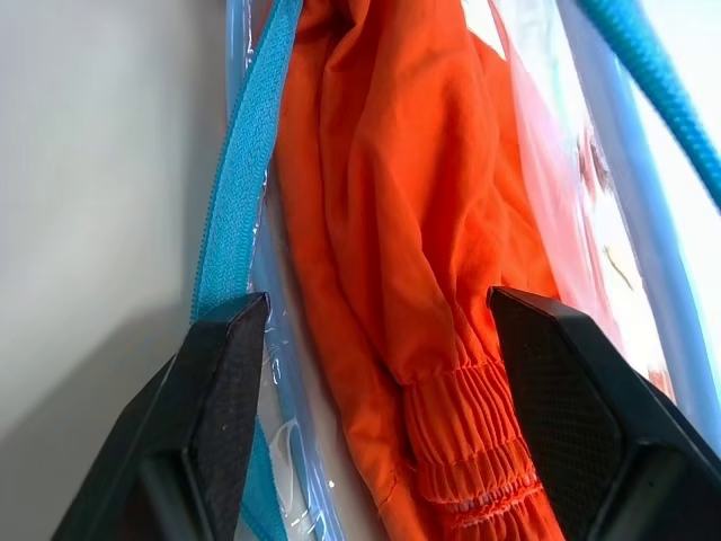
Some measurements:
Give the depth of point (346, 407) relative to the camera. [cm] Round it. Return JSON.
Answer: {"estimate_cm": 11}
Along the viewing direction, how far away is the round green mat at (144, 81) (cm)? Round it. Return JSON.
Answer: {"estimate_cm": null}
